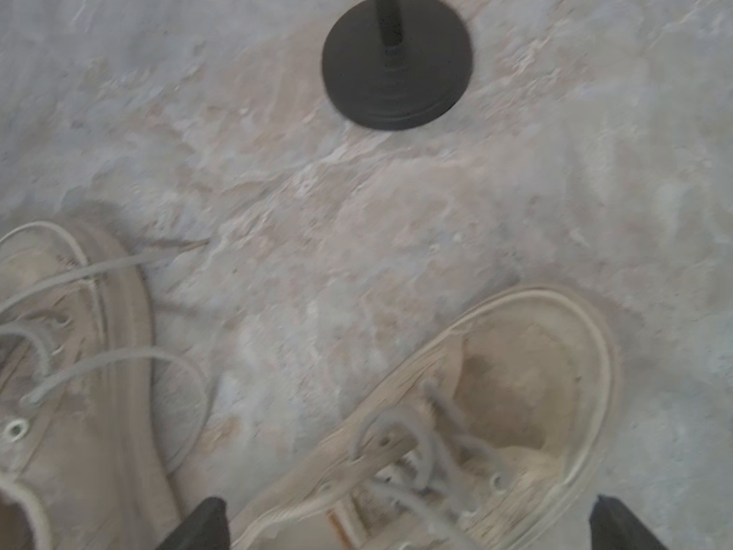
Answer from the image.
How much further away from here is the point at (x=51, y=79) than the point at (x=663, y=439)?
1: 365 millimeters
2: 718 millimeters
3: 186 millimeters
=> 3
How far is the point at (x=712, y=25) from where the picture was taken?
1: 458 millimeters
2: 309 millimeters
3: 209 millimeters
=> 2
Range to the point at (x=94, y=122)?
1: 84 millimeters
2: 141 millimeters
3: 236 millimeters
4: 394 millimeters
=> 4
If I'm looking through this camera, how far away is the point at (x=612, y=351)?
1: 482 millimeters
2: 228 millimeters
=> 2
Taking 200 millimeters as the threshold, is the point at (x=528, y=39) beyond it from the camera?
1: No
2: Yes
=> 2
